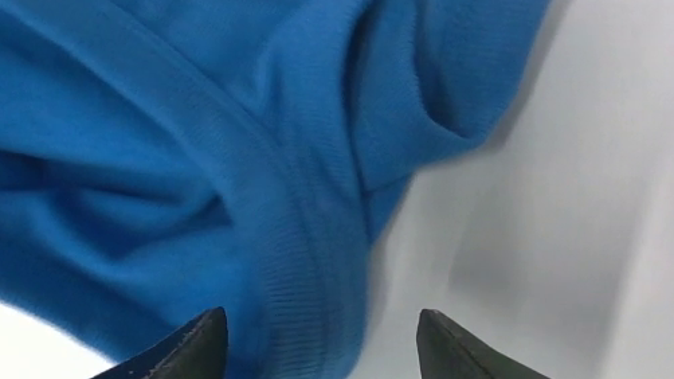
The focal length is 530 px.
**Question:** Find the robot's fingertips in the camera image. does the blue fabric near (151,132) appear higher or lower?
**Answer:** higher

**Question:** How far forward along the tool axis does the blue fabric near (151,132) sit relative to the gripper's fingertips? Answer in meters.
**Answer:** about 0.050 meters

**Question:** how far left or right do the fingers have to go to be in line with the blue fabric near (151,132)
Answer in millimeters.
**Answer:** left: 52 millimeters

